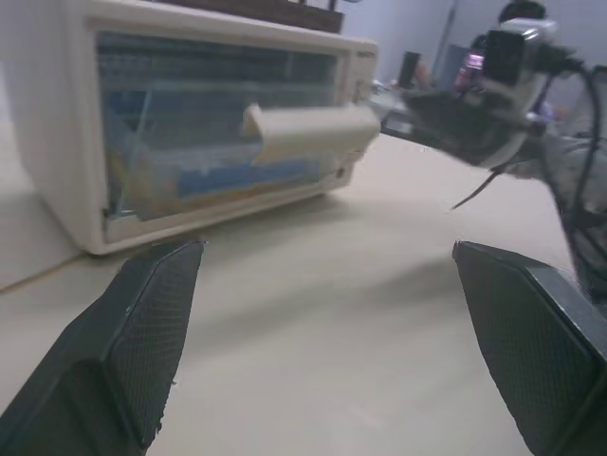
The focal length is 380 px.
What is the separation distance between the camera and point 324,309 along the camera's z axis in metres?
0.287

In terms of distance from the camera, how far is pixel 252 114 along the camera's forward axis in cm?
27.3

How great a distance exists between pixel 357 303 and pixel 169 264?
239mm

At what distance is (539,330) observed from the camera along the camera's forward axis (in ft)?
0.220

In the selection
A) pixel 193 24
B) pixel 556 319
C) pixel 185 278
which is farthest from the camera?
pixel 193 24

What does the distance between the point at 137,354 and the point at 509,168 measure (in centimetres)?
36.1

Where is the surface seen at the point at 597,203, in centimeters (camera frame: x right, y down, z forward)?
(25.3, -2.2, 31.7)

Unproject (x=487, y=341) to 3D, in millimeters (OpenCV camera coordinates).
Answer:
(42, 26, 85)

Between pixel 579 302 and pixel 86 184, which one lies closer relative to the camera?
pixel 579 302

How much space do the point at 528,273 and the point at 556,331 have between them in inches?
0.48

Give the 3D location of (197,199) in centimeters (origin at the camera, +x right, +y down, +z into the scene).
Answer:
(-9.0, -2.6, 31.8)

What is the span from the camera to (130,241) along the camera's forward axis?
11.23 inches

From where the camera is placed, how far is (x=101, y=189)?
0.841ft

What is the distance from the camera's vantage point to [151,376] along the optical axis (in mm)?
69

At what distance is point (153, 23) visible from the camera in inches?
8.75

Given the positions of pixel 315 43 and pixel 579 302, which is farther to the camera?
pixel 315 43

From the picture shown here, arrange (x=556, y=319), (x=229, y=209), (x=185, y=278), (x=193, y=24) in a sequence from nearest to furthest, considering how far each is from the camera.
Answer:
(x=556, y=319) < (x=185, y=278) < (x=193, y=24) < (x=229, y=209)

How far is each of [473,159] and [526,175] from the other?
6.8 cm

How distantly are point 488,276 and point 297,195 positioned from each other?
33.3cm

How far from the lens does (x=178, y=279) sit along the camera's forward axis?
0.083m

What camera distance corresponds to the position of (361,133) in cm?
32.7

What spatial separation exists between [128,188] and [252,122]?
103mm

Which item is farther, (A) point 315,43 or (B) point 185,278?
(A) point 315,43
